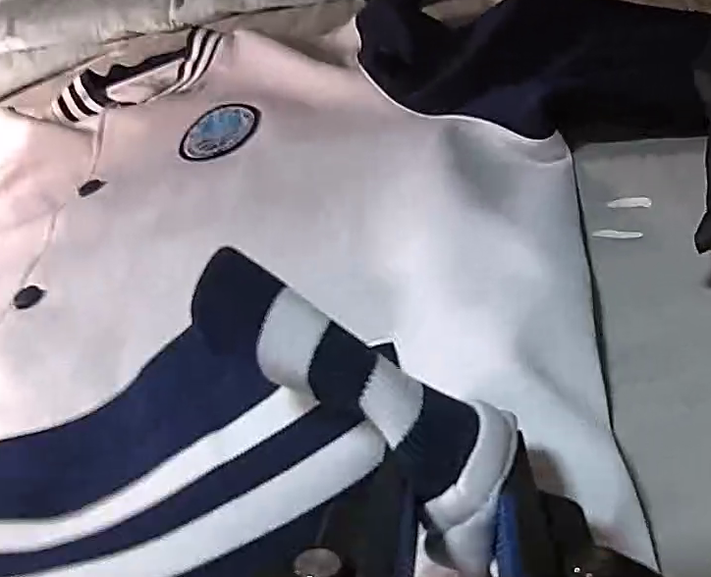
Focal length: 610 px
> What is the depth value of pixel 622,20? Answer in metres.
About 0.365 m.
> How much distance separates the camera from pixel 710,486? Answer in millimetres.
140 mm.
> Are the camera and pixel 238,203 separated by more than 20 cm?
yes
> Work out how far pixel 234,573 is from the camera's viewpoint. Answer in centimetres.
14.8 cm, roughly.
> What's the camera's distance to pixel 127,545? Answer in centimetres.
16.7 cm from the camera.
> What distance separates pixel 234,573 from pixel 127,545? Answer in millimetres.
About 43 mm.
